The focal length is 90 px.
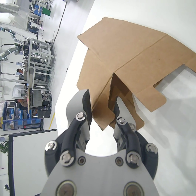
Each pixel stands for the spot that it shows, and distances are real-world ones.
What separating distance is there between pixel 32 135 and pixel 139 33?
0.723 metres

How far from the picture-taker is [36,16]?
5.421m

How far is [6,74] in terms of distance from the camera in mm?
3684

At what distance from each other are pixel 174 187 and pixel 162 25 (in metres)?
0.207

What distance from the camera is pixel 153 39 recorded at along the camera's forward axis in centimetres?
11.2

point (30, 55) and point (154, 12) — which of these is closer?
point (154, 12)

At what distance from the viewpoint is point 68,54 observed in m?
2.248

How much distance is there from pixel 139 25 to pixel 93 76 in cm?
10.8

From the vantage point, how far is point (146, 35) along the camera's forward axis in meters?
0.119

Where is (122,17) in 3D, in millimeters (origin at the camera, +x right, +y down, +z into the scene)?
(47, -157, 164)

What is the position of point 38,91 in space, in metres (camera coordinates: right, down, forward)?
(-2.709, -0.300, 4.011)

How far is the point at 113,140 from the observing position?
6.68 inches

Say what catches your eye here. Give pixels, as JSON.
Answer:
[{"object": "carton", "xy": [133, 55]}]

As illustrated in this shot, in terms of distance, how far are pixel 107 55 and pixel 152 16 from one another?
3.42 inches

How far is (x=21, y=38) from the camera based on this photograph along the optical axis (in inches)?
127.10

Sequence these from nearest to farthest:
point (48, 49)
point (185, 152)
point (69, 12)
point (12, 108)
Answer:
point (185, 152), point (69, 12), point (48, 49), point (12, 108)

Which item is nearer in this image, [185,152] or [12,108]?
[185,152]

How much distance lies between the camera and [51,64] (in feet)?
11.844
